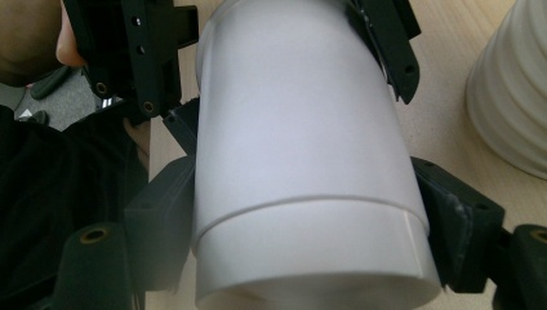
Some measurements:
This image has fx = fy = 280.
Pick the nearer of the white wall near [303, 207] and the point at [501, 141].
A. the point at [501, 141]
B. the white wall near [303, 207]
B
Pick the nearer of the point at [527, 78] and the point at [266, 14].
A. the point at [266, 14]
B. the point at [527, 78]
A
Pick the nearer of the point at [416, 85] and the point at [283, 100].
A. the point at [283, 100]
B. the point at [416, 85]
A
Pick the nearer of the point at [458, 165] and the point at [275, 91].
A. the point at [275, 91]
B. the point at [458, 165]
A
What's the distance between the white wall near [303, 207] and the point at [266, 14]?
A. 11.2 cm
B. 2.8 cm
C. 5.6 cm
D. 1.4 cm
C
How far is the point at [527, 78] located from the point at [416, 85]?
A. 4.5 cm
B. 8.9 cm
A
